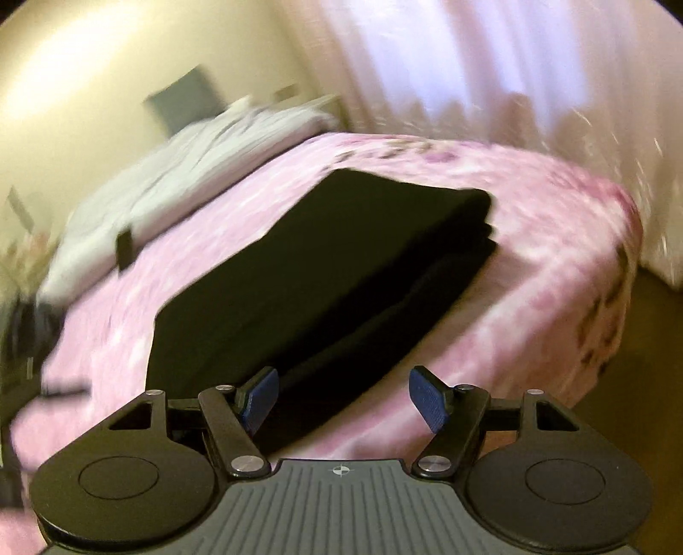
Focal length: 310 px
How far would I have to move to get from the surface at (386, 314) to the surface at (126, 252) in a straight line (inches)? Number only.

37.8

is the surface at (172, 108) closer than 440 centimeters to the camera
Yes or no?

yes

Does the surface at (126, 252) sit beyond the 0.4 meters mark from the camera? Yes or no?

yes

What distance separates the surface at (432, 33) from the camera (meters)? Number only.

0.934

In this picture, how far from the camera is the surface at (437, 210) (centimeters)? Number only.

23.5

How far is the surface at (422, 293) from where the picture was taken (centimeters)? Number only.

23.1

